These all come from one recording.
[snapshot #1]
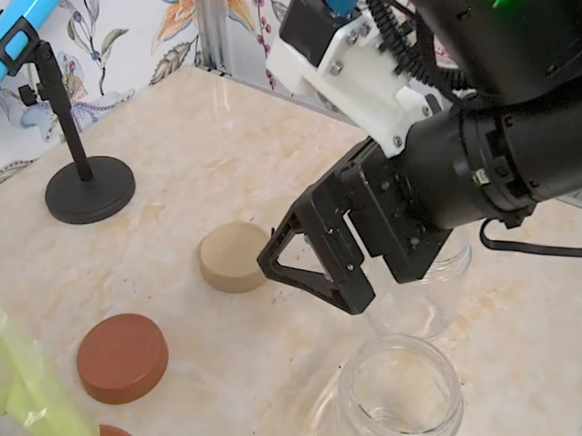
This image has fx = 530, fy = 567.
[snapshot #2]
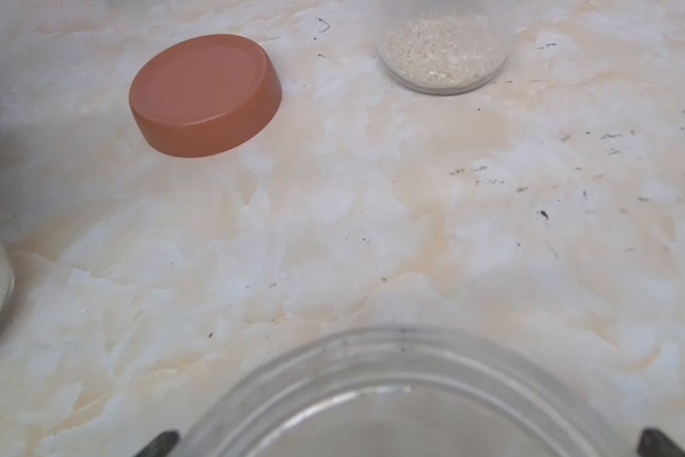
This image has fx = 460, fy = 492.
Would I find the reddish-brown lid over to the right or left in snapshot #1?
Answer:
left
